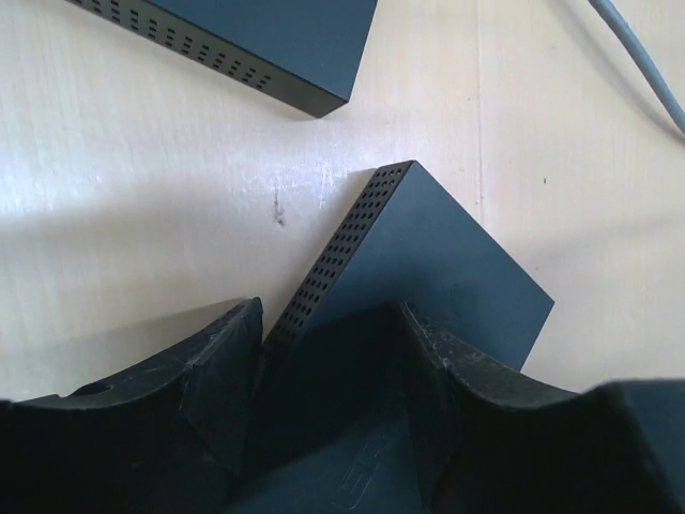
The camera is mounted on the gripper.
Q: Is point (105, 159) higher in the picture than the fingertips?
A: Yes.
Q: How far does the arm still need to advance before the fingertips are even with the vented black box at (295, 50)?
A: Roughly 0.05 meters.
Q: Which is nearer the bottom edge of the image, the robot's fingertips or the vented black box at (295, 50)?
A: The robot's fingertips.
